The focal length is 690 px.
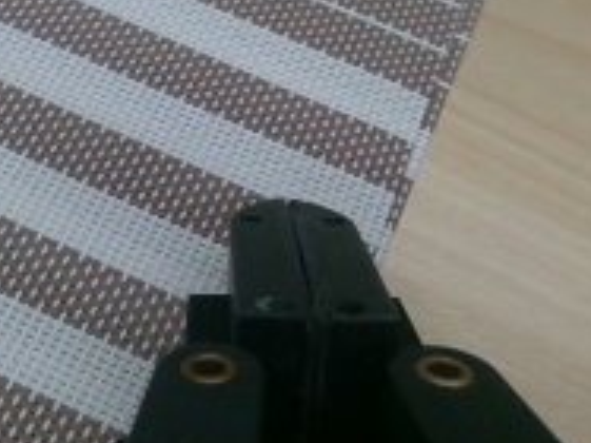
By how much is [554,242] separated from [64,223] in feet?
0.288

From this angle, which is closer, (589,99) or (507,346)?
(507,346)

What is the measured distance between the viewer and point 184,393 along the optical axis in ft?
0.217

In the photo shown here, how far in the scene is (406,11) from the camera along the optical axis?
14.6 centimetres

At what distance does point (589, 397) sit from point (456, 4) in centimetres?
8.2

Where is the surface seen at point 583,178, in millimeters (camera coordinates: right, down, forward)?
(54, -8, 138)

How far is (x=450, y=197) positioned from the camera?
0.131 metres

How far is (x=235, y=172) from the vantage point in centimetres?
12.3

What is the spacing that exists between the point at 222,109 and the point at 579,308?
0.073 m

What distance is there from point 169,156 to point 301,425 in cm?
6.0

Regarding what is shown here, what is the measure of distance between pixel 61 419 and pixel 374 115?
7.8 cm

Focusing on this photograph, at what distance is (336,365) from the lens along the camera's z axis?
76mm

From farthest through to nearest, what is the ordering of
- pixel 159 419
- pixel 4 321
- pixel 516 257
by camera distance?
pixel 516 257 → pixel 4 321 → pixel 159 419

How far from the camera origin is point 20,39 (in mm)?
124

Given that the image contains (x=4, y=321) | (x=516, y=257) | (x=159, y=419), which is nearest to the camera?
(x=159, y=419)

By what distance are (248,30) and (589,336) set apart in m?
0.084

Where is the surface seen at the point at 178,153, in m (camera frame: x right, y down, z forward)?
(-0.021, -0.012, 0.122)

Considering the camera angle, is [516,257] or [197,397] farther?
[516,257]

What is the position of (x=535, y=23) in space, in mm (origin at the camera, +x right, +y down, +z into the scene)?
(50, -42, 151)

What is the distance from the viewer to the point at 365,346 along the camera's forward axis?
76mm

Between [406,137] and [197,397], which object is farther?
[406,137]

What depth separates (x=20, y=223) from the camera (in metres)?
0.111

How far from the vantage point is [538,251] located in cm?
13.0
